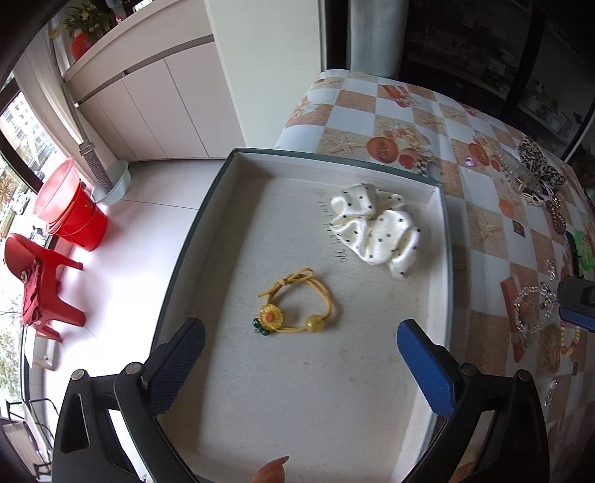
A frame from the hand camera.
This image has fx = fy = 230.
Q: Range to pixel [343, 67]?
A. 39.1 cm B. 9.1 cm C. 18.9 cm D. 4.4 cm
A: A
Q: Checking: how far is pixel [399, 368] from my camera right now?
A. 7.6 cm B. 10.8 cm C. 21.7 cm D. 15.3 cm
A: D
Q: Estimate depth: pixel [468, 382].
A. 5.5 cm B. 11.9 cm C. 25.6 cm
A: A
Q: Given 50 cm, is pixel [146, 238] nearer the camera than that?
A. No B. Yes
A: A
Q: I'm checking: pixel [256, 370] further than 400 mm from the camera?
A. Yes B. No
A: B
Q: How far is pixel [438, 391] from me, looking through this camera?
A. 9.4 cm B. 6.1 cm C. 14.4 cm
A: B
